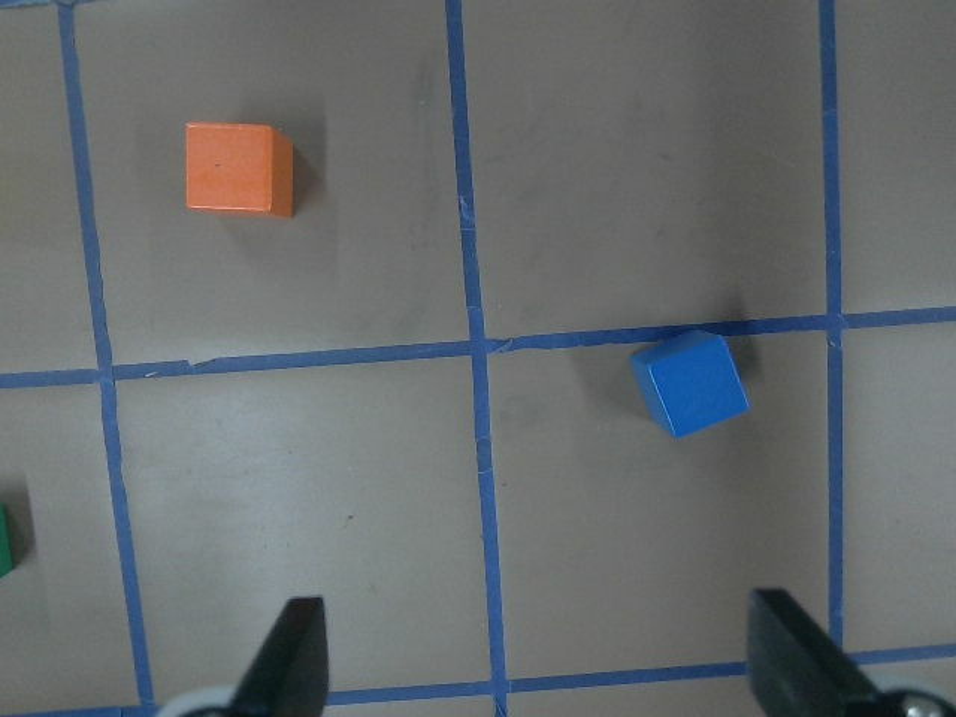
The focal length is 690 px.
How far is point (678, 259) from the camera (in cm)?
45.4
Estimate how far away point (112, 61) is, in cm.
43.5
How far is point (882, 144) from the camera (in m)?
0.448
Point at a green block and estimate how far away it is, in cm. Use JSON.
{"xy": [5, 534], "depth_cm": 46.2}
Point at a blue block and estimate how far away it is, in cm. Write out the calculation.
Pixel: (689, 380)
Edge pixels: (673, 339), (708, 427)
Apparent size = √((708 - 673)² + (427 - 339)²) = 95 px
Actual size ≈ 5.8 cm
Distance from the camera = focal length · actual size / apparent size = 690 · 5.8 / 95 = 42.1 cm
